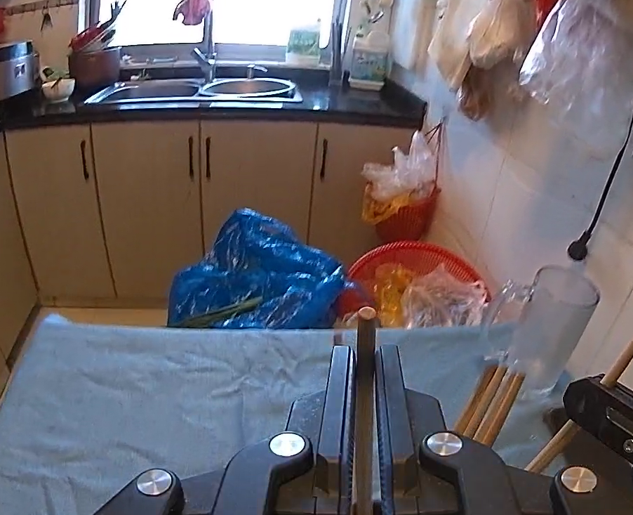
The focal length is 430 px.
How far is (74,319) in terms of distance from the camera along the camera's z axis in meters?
1.492

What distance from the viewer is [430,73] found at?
4.141 feet

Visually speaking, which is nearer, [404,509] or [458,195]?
[404,509]

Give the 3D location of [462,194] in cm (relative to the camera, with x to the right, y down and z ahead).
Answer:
(38.2, -16.5, 108.6)

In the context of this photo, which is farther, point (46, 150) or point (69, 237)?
point (69, 237)

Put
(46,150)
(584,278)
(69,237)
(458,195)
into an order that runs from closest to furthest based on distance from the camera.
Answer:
(584,278) → (458,195) → (46,150) → (69,237)

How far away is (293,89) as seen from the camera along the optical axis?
4.882 feet

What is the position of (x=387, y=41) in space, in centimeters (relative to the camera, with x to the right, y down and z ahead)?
(26.2, -85.3, 154.1)

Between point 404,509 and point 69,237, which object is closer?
point 404,509

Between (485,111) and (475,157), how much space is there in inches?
5.22

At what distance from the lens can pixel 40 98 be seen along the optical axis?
4.236ft

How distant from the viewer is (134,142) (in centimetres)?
124.8

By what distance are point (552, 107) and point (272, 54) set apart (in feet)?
4.821

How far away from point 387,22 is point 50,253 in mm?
1568

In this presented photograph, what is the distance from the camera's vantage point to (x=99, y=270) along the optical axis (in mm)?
1478

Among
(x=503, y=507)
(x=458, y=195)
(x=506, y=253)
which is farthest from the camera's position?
(x=458, y=195)

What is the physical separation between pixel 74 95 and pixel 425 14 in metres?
1.287

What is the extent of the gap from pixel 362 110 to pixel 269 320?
88.1 cm

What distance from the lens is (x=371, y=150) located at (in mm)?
1373

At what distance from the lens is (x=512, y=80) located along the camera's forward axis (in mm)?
777

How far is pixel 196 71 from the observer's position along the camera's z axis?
161.4cm

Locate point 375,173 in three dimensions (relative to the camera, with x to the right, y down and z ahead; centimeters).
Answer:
(16.7, -24.1, 121.0)

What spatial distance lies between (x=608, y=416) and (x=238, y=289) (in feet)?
2.501
